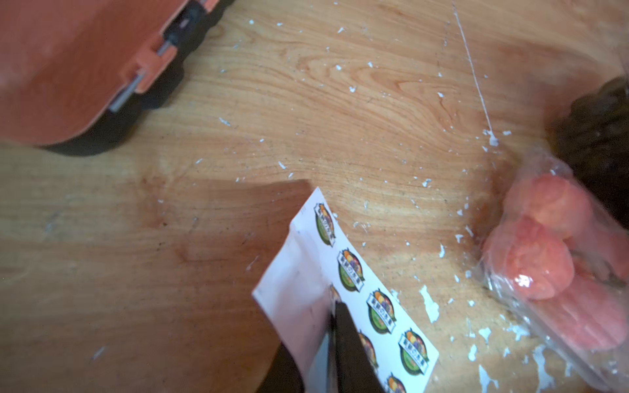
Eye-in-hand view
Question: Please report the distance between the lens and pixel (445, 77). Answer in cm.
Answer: 18.5

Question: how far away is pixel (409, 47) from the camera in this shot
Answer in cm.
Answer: 18.1

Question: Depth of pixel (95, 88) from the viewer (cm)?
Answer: 7.8

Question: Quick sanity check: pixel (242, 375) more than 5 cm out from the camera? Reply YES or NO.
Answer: YES

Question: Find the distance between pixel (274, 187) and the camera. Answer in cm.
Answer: 12.6

